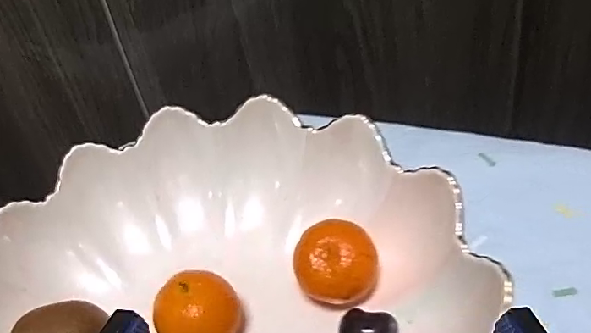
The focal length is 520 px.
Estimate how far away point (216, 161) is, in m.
0.32
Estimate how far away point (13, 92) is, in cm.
41.6
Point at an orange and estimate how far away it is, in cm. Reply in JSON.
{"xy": [334, 256], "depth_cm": 26.4}
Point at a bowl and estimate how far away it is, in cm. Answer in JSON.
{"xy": [226, 198], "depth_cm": 32.3}
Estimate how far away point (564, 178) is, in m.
0.33
